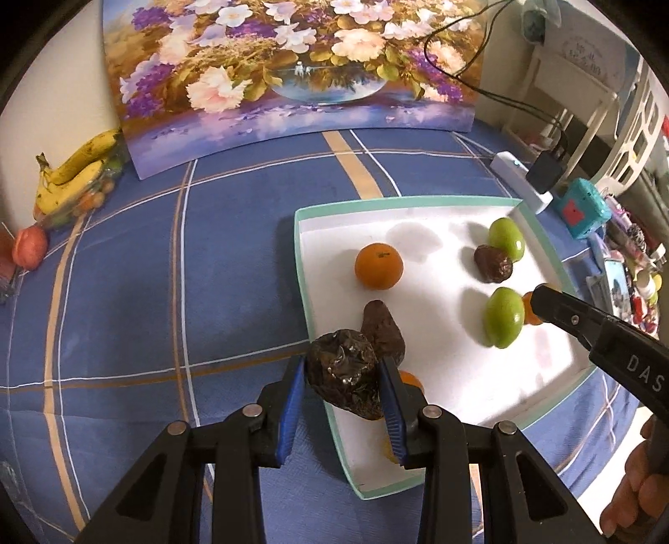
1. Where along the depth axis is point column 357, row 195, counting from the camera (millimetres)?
256
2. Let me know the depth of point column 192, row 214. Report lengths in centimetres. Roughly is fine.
24
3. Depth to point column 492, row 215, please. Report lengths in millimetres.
268
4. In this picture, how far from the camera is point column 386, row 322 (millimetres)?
177
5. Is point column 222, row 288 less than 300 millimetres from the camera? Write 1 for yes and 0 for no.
1
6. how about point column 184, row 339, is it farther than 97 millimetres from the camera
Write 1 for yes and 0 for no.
1
